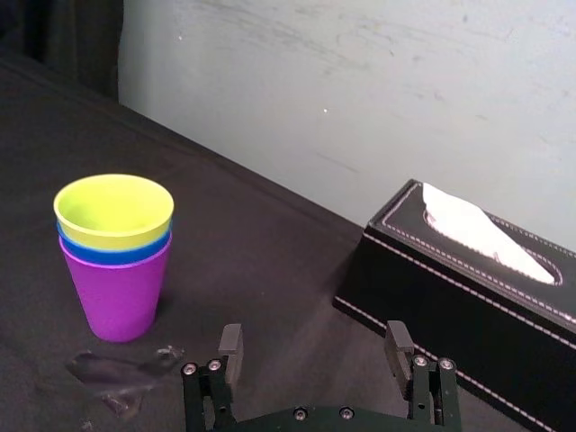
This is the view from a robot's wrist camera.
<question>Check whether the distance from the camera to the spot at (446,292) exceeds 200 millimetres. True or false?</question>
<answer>true</answer>
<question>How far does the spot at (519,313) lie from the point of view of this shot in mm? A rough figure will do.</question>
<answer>roughly 239 millimetres</answer>
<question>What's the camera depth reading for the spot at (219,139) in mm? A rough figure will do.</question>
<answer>roughly 862 millimetres</answer>
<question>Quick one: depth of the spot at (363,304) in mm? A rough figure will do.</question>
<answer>roughly 309 millimetres</answer>
